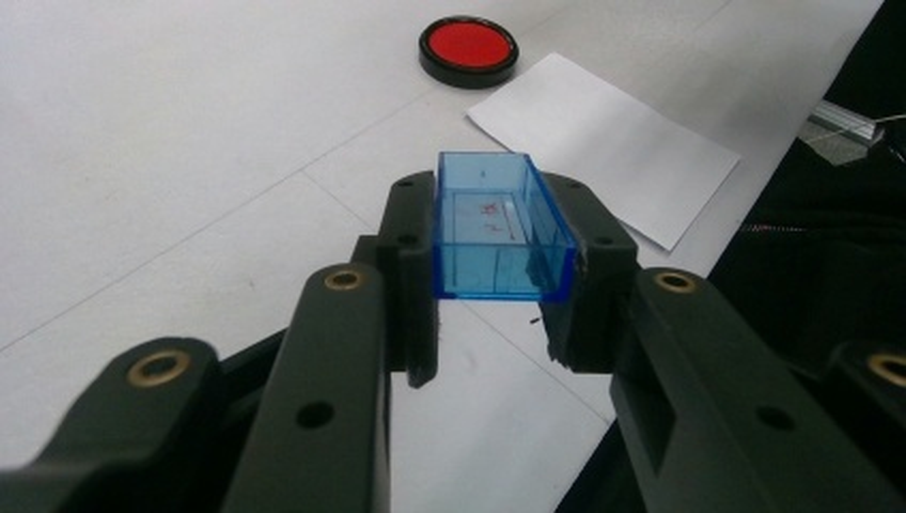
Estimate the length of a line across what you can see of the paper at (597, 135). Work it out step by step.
Real span ≈ 14.2 cm
Opposite edges: (514, 82), (703, 203)
Span in pixels = √((703 − 514)² + (203 − 82)²) = 224 px
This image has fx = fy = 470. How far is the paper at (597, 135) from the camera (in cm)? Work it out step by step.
Depth = focal length × real span ÷ span in pixels = 470 × 14.2 ÷ 224 = 29.8 cm
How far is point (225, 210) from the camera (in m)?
0.23
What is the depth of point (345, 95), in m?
0.29
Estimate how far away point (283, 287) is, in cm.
21.1
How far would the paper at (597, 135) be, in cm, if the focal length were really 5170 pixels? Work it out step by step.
Depth = focal length × real span ÷ span in pixels = 5170 × 14.2 ÷ 224 = 327.7 cm
